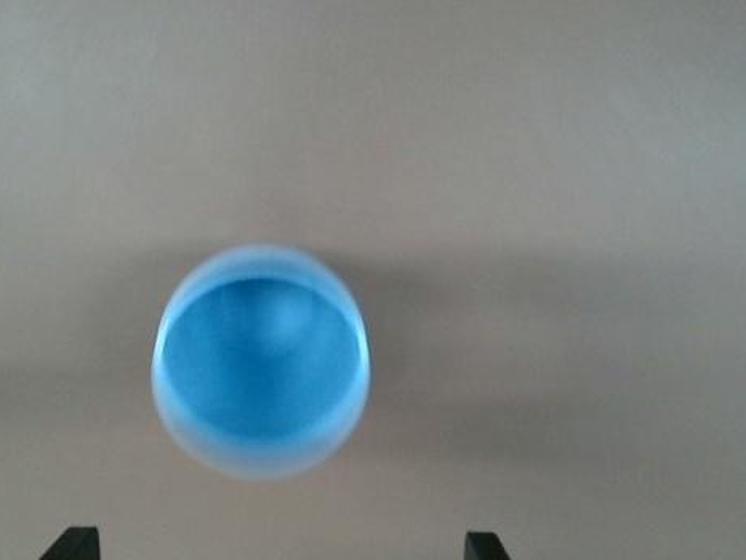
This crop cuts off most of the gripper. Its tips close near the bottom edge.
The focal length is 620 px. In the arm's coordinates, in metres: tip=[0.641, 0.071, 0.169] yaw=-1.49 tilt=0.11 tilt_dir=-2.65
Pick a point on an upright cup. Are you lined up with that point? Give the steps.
Upright cup: at (263, 359)
Where the gripper would land: (291, 376)
Error right in the picture: about -0.015 m
Error up in the picture: about 0.006 m
Picture right, in the arm's axes = (cos(yaw), sin(yaw)) = (cos(-1.49), sin(-1.49)) = (0.081, -0.997)
Picture up, in the arm's axes = (-sin(yaw), cos(yaw)) = (0.997, 0.081)
Move = error right * picture right + error up * picture up = -0.015 * (0.081, -0.997) + 0.006 * (0.997, 0.081) = (0.005, 0.015) m
Goal = tip + move = (0.641, 0.071) + (0.005, 0.015) = (0.646, 0.086) m
Length of the move = sqrt(0.005^2 + 0.015^2) = 0.016 m
Lined up (within 0.02 m)? 0.016 < 0.02, so yes
